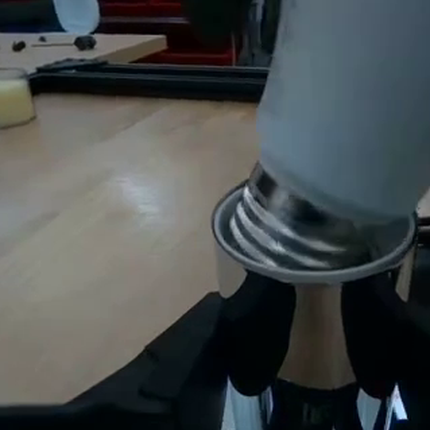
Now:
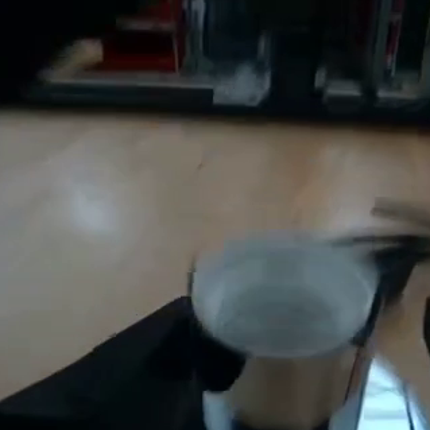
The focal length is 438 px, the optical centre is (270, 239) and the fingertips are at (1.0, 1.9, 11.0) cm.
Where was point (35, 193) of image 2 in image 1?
[97, 173]
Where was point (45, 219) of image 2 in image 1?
[104, 199]
